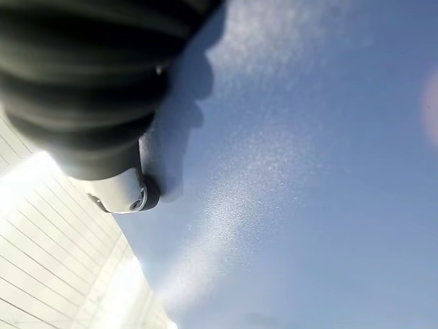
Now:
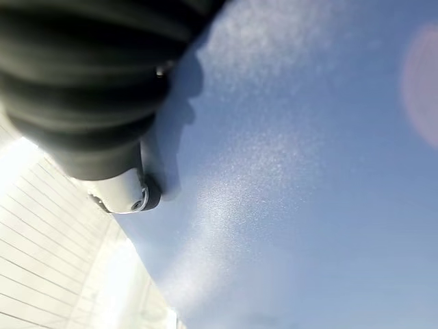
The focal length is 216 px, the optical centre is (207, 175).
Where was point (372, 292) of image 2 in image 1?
out of view
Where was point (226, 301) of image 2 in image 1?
out of view
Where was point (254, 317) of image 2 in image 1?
out of view
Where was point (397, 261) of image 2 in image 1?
out of view
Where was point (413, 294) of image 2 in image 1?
out of view
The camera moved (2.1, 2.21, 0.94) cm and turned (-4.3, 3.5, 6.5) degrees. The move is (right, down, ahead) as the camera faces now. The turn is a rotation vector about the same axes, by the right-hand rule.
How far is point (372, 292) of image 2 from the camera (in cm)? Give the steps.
Match in image 1: out of view, so can't triangulate
Estimated depth ≈ 10.4 cm
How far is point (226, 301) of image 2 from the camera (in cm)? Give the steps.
Match in image 1: out of view, so can't triangulate
Estimated depth ≈ 17.0 cm
